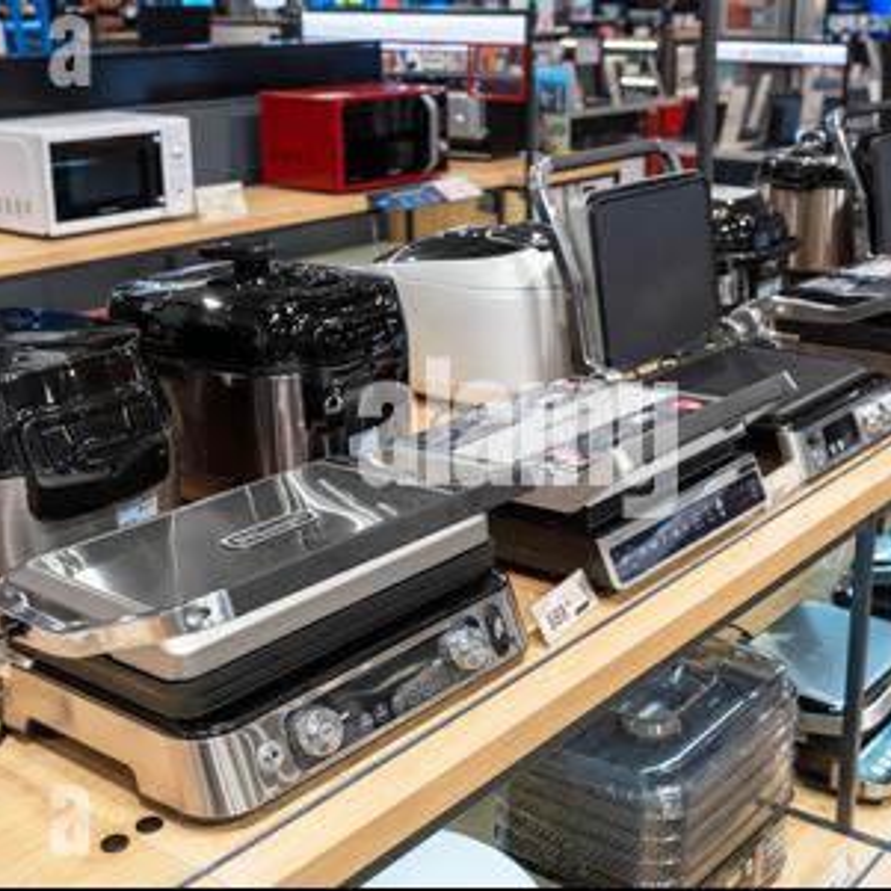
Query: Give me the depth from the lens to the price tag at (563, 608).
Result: 2.08 m.
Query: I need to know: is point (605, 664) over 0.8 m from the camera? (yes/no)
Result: Yes.
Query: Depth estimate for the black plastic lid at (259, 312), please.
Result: 2.17 m.
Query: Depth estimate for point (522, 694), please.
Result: 1.95 m.
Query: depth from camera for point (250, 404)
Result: 2.18 m.
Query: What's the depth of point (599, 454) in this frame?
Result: 2.08 m.
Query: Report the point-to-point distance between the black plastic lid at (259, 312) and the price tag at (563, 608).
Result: 0.45 m.
